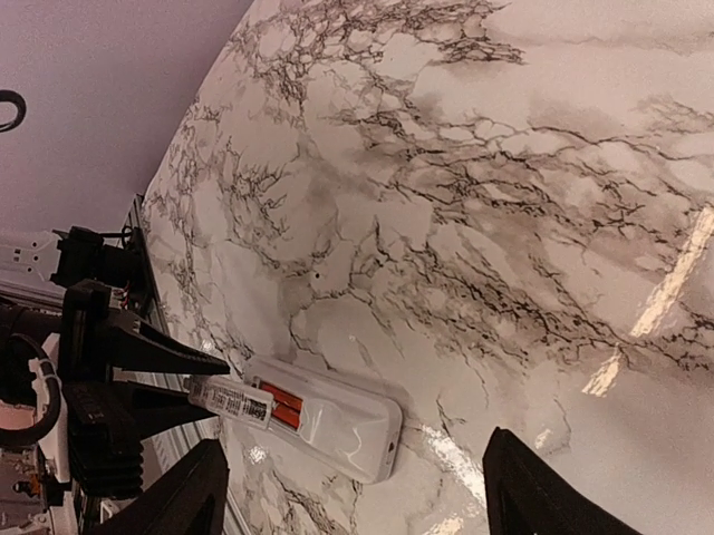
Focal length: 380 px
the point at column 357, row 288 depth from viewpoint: 23.5 cm
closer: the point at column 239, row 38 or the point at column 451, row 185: The point at column 451, row 185
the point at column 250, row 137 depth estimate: 38.5 cm
